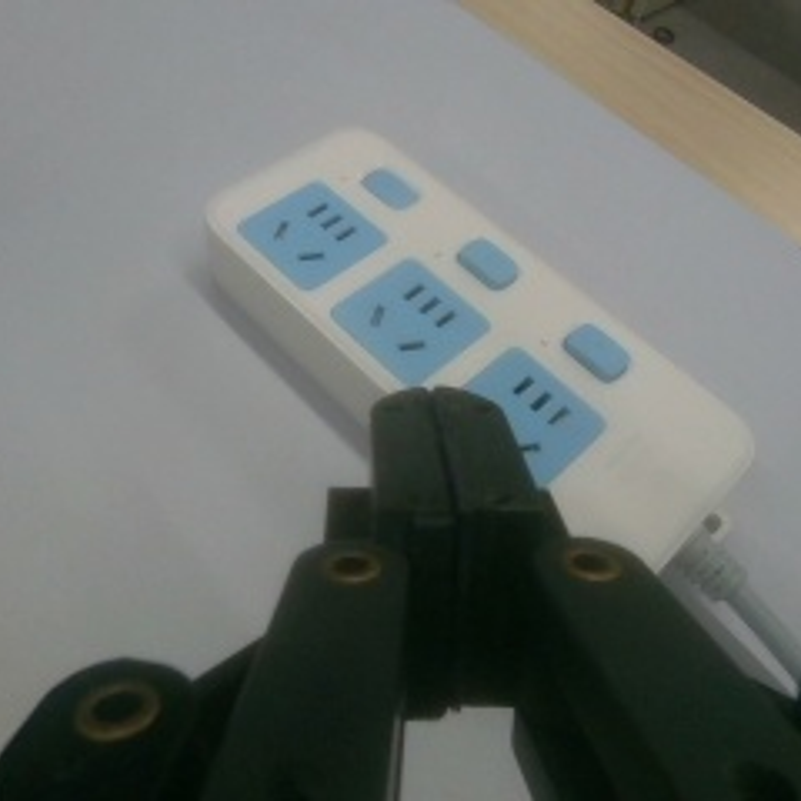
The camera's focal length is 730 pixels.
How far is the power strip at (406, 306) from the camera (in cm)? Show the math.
Real size: about 16.6 cm
Endpoints: (244, 181), (696, 529)
Size in the image = sqrt((696 - 244)^2 + (529 - 181)^2) = 570 px
Depth = focal length * real size / size in the image = 730 * 16.6 / 570 = 21.3 cm
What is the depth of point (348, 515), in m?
0.092
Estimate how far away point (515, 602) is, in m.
0.080
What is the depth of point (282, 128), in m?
0.288
